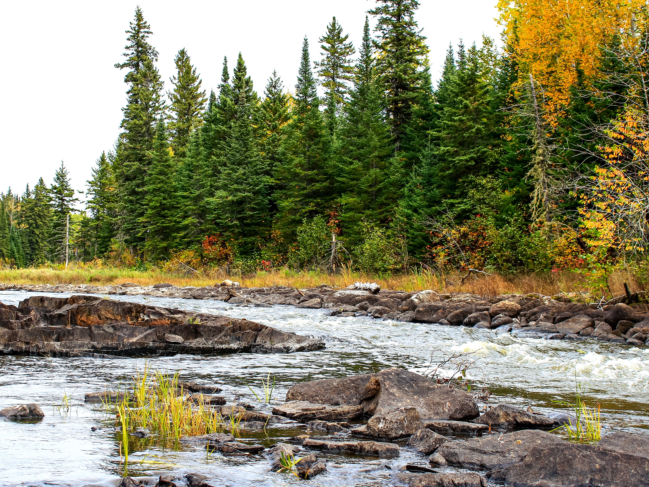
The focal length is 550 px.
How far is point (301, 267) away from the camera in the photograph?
35853 mm

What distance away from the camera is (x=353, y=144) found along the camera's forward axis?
3624 centimetres

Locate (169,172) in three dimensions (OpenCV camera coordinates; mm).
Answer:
(-12902, -5860, 45260)

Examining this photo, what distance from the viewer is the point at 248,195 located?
128ft

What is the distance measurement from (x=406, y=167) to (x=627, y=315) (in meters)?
23.8

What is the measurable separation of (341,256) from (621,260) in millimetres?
20263

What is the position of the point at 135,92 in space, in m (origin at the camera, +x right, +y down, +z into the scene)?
(-17.48, -13.97, 50.21)

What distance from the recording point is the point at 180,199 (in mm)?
43572

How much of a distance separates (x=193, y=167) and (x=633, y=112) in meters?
36.1

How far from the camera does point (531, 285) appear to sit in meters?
20.4

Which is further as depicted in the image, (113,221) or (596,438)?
(113,221)

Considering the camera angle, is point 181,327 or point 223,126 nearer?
point 181,327

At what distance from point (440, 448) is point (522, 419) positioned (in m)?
1.43

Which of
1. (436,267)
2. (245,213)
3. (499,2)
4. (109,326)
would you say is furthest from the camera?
(245,213)

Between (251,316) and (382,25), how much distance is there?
27.7 m

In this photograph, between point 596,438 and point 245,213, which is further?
point 245,213

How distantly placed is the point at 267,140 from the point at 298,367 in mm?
34589

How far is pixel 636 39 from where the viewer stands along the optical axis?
81.8 ft

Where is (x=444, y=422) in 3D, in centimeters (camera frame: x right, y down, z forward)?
(117, 176, 555)

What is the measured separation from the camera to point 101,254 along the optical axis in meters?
54.3

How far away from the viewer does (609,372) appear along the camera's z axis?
861cm

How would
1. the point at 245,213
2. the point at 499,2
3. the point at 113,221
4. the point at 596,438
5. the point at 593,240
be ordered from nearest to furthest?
the point at 596,438 < the point at 593,240 < the point at 499,2 < the point at 245,213 < the point at 113,221

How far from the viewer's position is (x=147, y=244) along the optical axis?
44192 millimetres
